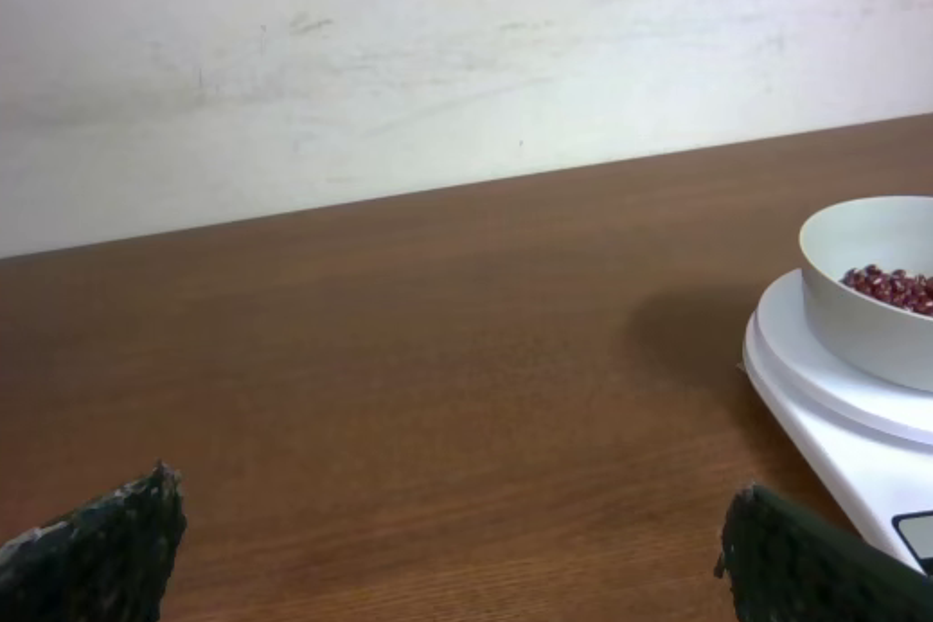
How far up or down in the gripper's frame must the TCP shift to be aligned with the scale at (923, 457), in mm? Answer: down: 94
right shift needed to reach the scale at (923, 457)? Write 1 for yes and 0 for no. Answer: 1
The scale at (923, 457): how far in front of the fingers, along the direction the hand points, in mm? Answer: 122
